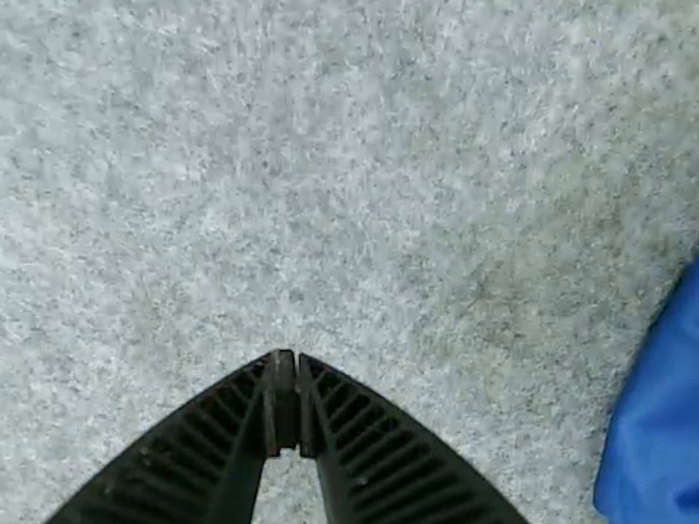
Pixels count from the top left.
Is pixel 289,251 less than 18 inches away from where the picture was taken? Yep
distance camera pixel 59,435
I need it in inches. Number only. 8.2
how far pixel 59,435 from pixel 289,251
I need it in inches. Number only. 3.8
Now find how far pixel 542,359 is from pixel 18,129. I need it in inches. Number only. 6.5
Find the distance between pixel 604,62 and the camera. I need it in inches. Number only. 7.0
Where along the depth axis is pixel 18,129, counting from the camera in inches? Number only. 7.2
